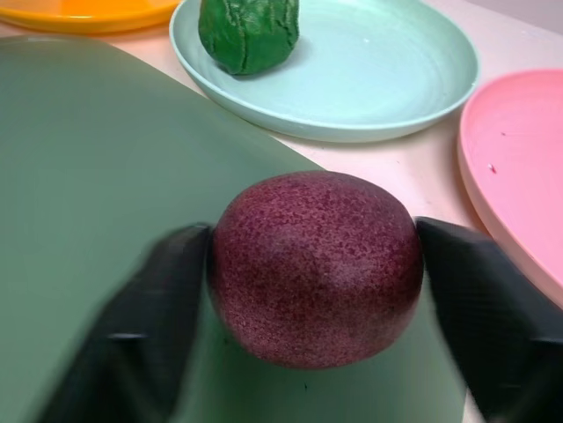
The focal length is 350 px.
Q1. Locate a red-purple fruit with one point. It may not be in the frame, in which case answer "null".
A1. 315,264

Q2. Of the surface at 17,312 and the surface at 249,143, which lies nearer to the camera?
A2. the surface at 17,312

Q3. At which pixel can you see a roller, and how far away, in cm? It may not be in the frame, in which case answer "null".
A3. null

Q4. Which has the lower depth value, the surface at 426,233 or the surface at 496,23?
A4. the surface at 426,233

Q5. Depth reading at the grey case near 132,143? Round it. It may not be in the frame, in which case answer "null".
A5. null

